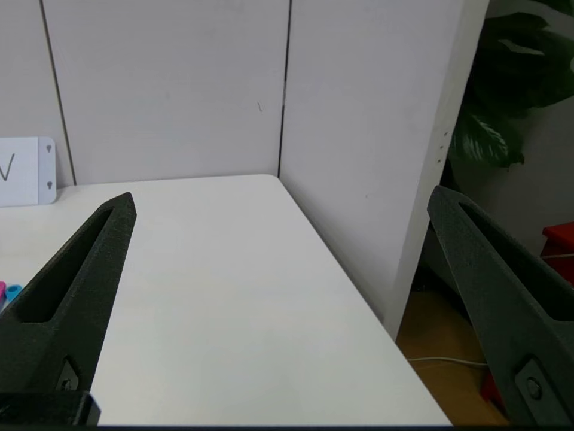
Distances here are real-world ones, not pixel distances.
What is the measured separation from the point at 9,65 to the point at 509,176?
137.3 centimetres

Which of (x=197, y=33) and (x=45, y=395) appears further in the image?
(x=197, y=33)

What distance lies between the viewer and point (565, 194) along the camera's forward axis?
116.5 cm

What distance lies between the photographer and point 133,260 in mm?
514

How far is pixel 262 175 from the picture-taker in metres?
0.811

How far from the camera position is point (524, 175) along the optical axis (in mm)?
1269

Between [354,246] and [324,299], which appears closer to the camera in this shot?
[324,299]

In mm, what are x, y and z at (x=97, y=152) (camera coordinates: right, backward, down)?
(-347, -686, -116)

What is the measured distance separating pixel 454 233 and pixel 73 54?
68.5cm

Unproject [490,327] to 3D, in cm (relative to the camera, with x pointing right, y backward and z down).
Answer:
(4.8, -9.6, 2.7)

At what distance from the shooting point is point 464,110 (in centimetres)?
76.3

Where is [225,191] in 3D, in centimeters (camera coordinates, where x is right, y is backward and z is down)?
(-11.8, -73.0, -4.6)

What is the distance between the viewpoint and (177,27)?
0.642 metres

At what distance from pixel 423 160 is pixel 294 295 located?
0.214 m

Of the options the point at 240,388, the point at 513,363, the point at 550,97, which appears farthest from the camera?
the point at 550,97

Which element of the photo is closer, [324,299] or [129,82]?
[324,299]

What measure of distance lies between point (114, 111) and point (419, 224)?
1.759ft

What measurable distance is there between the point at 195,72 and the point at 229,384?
1.762 feet

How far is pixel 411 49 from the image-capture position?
42.8 cm

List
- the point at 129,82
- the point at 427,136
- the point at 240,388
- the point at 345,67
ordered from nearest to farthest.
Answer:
the point at 240,388
the point at 427,136
the point at 345,67
the point at 129,82

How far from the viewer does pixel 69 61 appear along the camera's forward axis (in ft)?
1.994

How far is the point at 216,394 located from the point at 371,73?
40.7cm

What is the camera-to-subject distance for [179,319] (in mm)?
424
